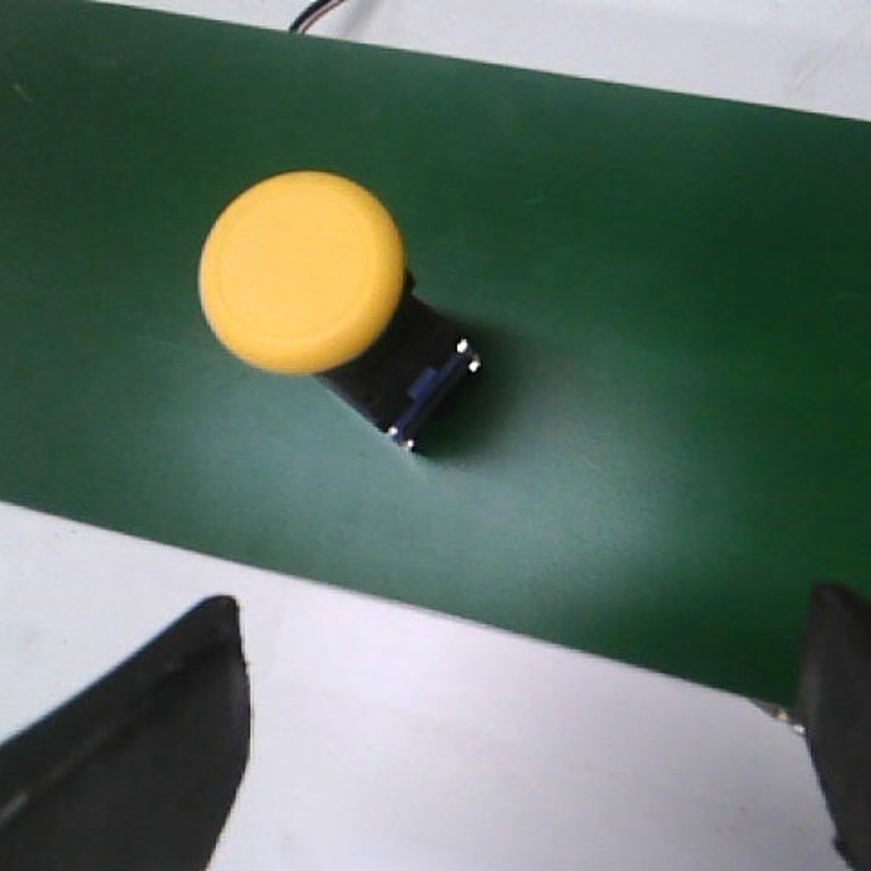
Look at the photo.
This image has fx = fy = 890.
gripper lateral delta to the yellow button (centimetres; count left as positive): 4.1
the yellow button up/down offset (gripper frame) (centimetres; count up as positive): 4.1
